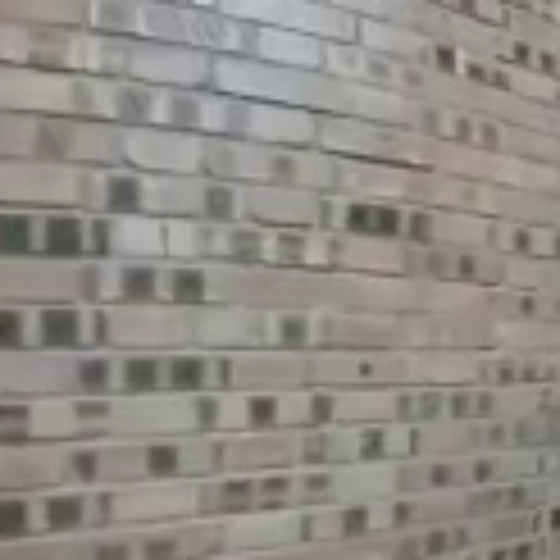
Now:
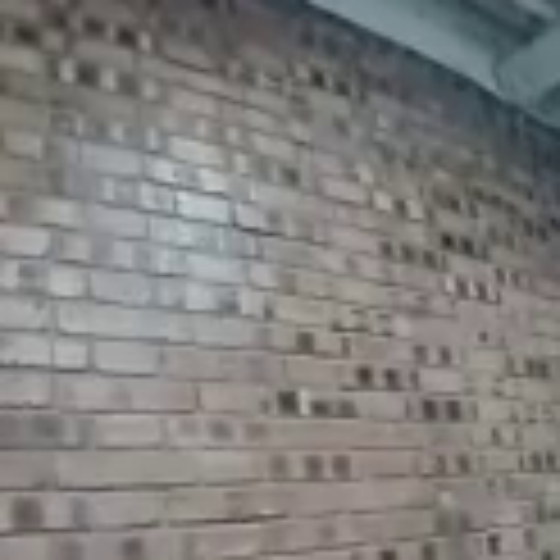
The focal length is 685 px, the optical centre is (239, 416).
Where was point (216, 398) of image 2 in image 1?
[376, 36]
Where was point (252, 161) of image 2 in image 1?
out of view
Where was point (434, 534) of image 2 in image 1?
out of view
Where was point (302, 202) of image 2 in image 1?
out of view
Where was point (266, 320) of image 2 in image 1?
out of view
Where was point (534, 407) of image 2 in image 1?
out of view
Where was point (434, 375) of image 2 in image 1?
out of view
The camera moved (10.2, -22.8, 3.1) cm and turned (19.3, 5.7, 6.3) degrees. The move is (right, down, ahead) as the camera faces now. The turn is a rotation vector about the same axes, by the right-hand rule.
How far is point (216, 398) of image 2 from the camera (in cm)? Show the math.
In image 1: (376, 36)
Lens distortion: too large to triangulate
Estimated depth ≈ 115.8 cm
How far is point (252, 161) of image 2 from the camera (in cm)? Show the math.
In image 1: out of view, so can't triangulate
Estimated depth ≈ 133.0 cm
